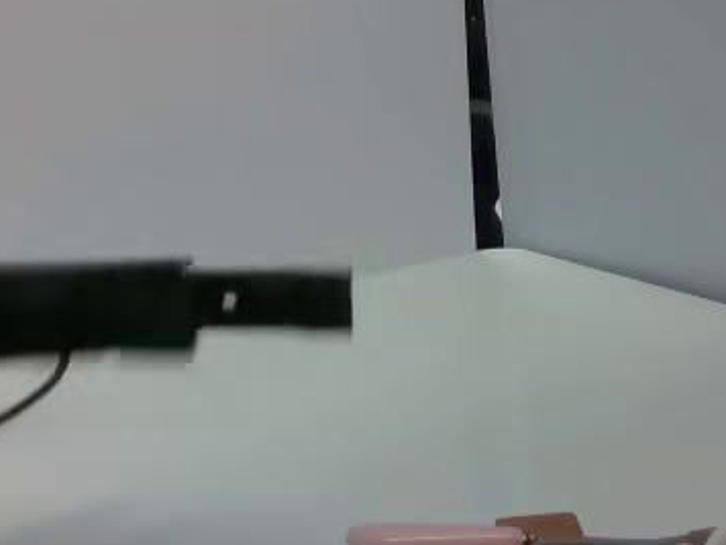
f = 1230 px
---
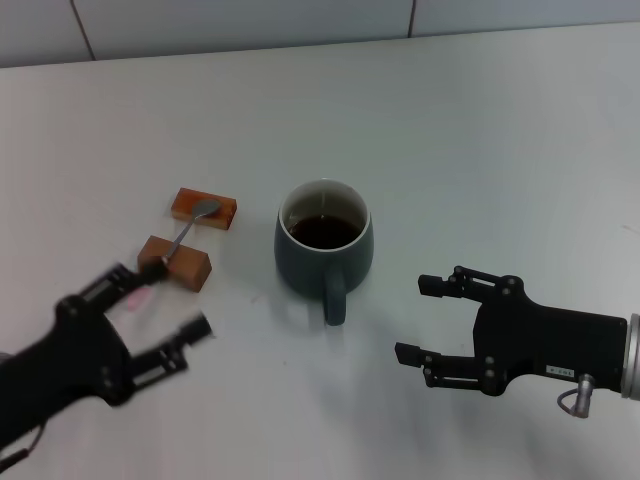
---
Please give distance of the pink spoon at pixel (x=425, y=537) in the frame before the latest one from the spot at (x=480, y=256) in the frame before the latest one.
0.549m or so.

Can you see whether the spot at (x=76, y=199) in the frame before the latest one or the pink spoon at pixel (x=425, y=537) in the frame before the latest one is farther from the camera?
The more distant is the spot at (x=76, y=199) in the frame before the latest one.

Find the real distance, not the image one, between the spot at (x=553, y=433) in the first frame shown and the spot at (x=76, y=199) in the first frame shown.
About 0.365m apart.

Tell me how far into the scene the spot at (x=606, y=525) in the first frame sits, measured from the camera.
The spot at (x=606, y=525) in the first frame sits about 0.484m away.

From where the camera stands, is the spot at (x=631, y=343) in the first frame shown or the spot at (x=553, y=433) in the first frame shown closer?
The spot at (x=553, y=433) in the first frame shown is the nearer one.

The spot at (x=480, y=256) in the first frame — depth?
Roughly 0.948m from the viewpoint.

